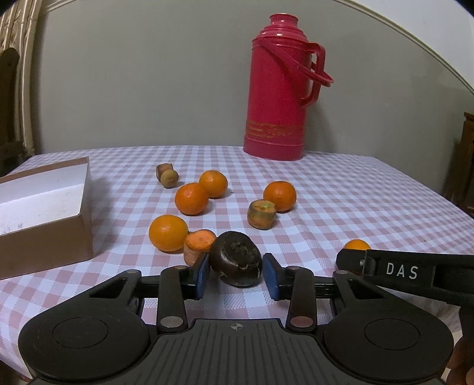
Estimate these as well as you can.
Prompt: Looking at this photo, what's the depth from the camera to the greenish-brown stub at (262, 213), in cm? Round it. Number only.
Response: 23

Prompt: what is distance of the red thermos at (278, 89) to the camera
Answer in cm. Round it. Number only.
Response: 42

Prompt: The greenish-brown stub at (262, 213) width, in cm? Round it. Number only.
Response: 3

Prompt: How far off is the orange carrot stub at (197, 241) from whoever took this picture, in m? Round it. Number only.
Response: 0.17

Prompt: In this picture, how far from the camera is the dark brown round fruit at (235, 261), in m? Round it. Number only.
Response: 0.14

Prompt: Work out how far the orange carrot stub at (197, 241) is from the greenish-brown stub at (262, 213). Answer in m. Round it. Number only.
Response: 0.08

